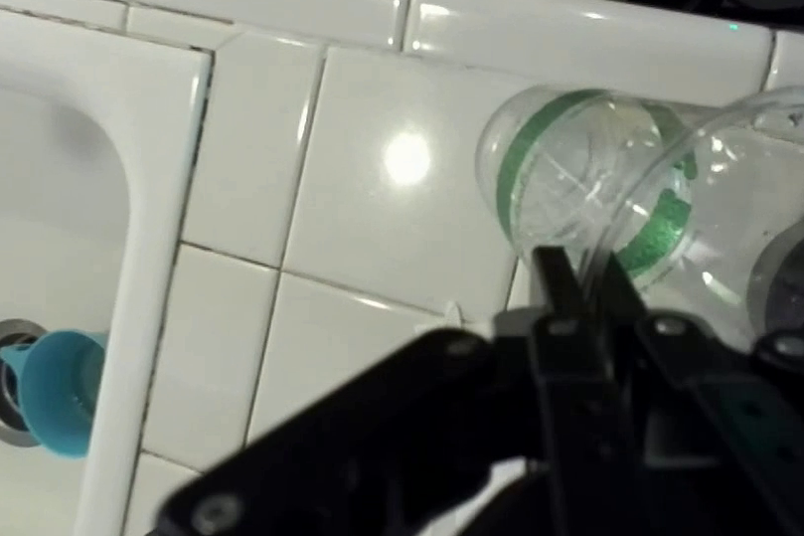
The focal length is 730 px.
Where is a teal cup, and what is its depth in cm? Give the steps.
Location: (57, 364)
Endpoints: (37, 440), (55, 331)
Size in the image = √((55 - 37)² + (440 - 331)²) = 110 px
Actual size ≈ 8.2 cm
Depth = focal length × actual size / size in the image = 730 × 8.2 / 110 = 54.4 cm
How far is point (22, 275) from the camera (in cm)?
63.7
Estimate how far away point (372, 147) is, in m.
0.345
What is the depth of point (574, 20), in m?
0.321
